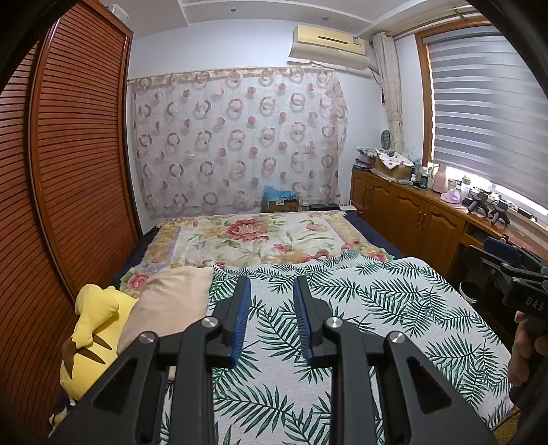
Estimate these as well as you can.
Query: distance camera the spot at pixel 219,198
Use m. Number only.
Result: 2.026
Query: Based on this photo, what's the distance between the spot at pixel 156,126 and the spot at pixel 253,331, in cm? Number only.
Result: 202.6
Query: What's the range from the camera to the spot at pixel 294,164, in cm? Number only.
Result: 203.1
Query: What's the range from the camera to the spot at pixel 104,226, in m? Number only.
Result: 0.777
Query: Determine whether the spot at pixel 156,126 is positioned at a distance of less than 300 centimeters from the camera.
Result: Yes
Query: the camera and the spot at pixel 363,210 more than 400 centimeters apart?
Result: No
